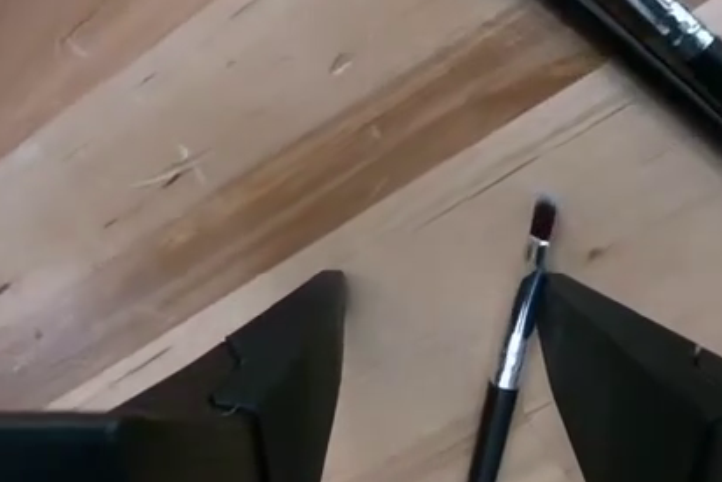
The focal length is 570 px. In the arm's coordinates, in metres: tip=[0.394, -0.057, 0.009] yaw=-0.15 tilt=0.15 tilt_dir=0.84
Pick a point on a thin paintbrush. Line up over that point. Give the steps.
Thin paintbrush: pixel (510, 353)
Spot straight below the gripper: (440, 300)
Offset right in the image ≈ 0.014 m
Offset up in the image ≈ -0.010 m
Image right, in the arm's axes = (cos(yaw), sin(yaw)) = (cos(-0.15), sin(-0.15)) = (0.989, -0.149)
Image up, in the arm's axes = (-sin(yaw), cos(yaw)) = (0.149, 0.989)
Move = offset right × image right + offset up × image up = 0.014 × (0.989, -0.149) + (-0.010) × (0.149, 0.989) = (0.012, -0.012) m
Goal = tip + move = (0.394, -0.057) + (0.012, -0.012) = (0.406, -0.069) m
Length of the move = √(0.012² + (-0.012)²) = 0.017 m
Lined up already (within 0.02 m)? 0.017 < 0.02, so yes
